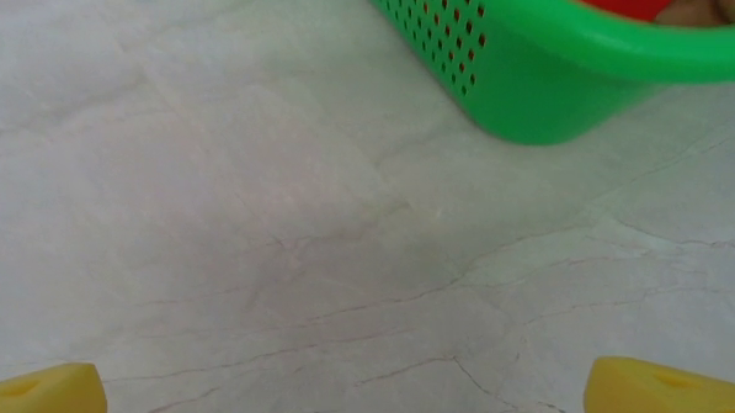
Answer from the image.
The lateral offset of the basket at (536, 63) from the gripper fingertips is 6.6 cm to the right.
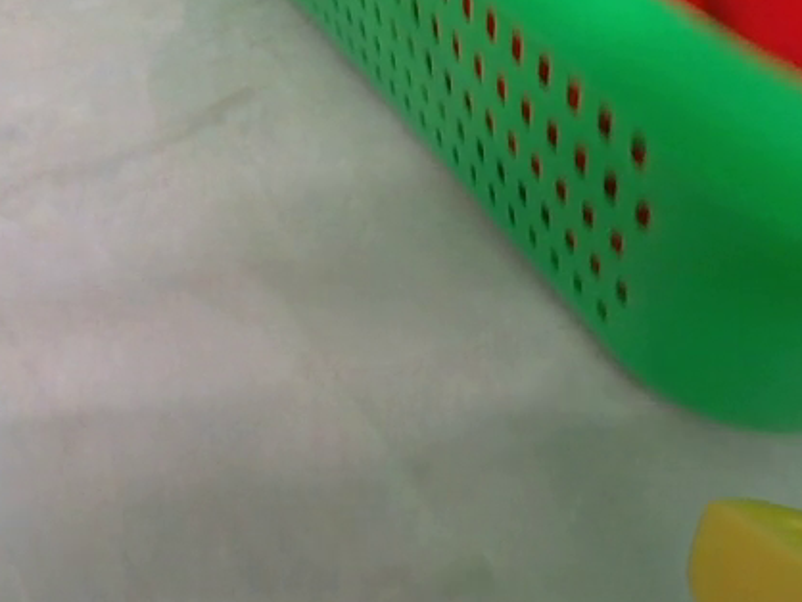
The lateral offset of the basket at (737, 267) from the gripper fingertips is 6.1 cm to the right.
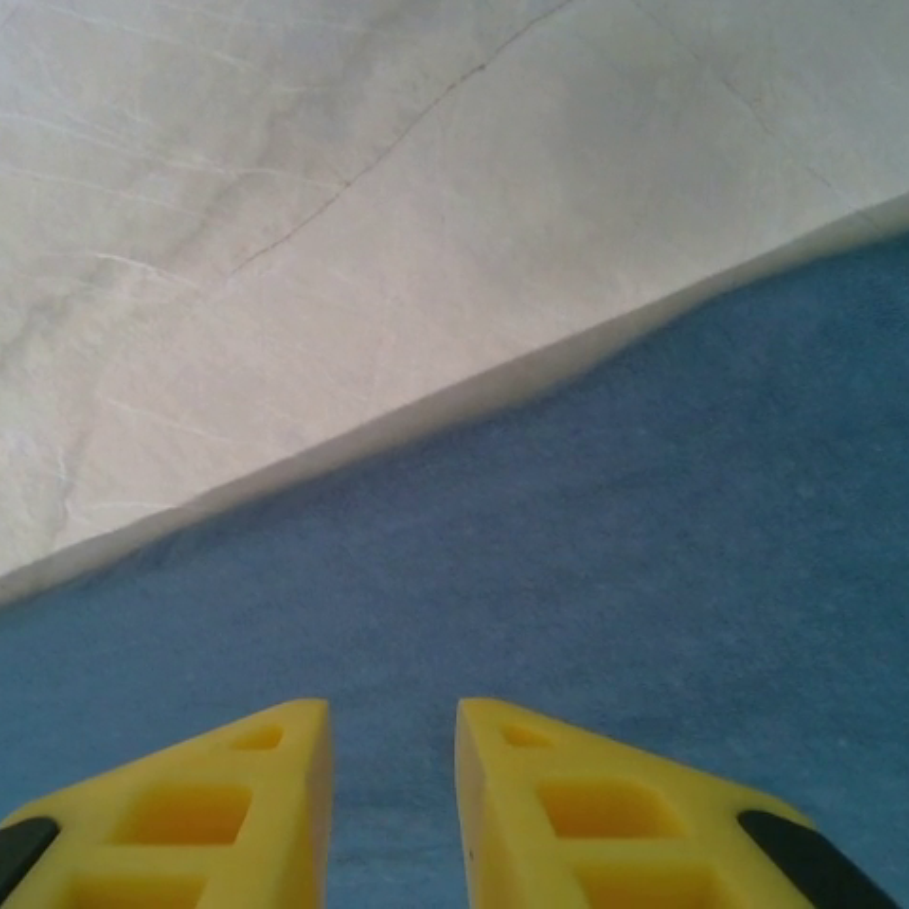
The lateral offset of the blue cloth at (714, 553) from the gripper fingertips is 6.3 cm to the right.
